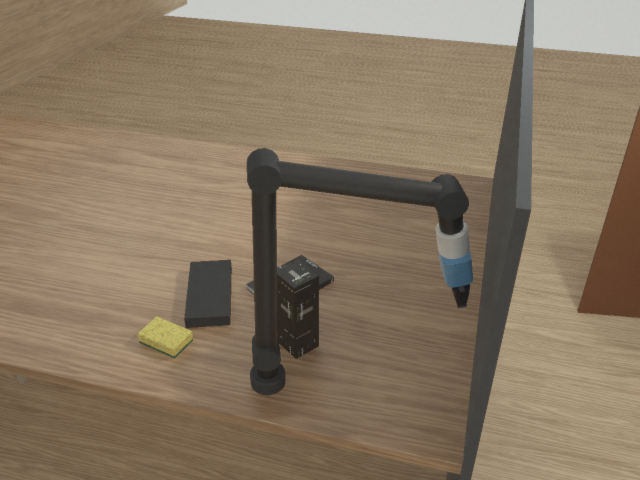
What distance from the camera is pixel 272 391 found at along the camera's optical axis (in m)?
1.341

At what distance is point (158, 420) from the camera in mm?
2244

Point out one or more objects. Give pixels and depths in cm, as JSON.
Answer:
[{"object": "sponge", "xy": [165, 337], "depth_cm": 144.7}]

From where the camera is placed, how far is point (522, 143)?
1.026m

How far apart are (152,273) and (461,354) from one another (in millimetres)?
793

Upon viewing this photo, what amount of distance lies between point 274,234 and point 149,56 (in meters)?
4.398

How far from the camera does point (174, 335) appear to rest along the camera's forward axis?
145.2cm

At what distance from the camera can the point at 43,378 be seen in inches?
55.68

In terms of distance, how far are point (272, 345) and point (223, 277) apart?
374 mm

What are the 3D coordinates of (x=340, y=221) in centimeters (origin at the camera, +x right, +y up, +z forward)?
(5.8, 5.3, 187.3)

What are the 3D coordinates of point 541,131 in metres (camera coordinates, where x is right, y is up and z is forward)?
(1.367, 0.670, 4.053)

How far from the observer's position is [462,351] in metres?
1.453

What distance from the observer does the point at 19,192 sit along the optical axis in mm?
2000

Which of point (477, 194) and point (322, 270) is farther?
point (477, 194)

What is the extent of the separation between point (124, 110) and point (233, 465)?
288.2 cm

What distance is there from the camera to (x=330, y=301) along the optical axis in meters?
1.590

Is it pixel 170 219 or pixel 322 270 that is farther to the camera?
pixel 170 219

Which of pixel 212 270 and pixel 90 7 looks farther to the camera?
pixel 90 7
